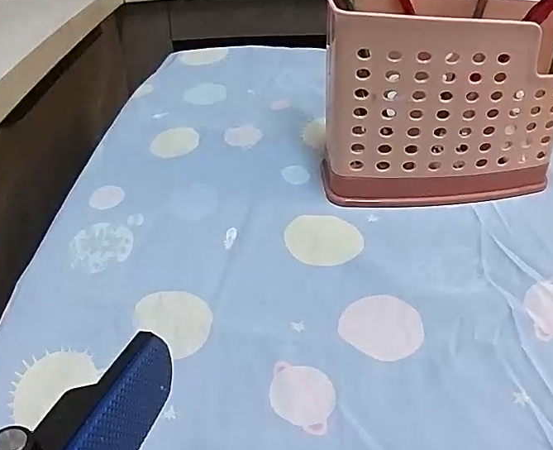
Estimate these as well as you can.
(1) How far away from the viewer does the surface at (60, 242) sit (inches)? Just the number.
Solution: 14.0
(2) Estimate the real-world distance between the surface at (60, 242) and the surface at (457, 449). Answer in inches. Just the number.
Solution: 11.7
(3) What depth does the camera see the surface at (457, 449) at (inches)? Just the number.
Solution: 8.8
(4) If you stretched a string from the surface at (347, 83) straight to the surface at (374, 275), how long would it be (inches)? Just the number.
Solution: 4.9
